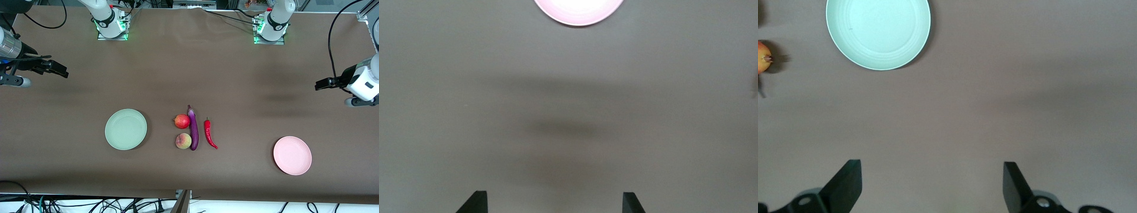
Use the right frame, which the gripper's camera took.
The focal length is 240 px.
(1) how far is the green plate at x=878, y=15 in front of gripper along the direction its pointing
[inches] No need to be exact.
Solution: roughly 15 inches
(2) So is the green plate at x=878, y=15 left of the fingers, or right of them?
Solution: left
